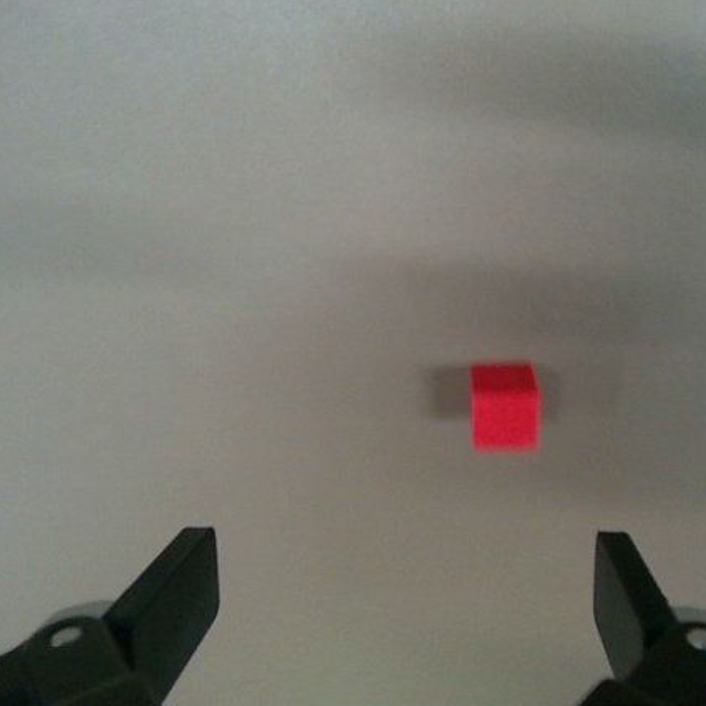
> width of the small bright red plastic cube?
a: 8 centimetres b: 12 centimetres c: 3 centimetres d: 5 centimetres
c: 3 centimetres
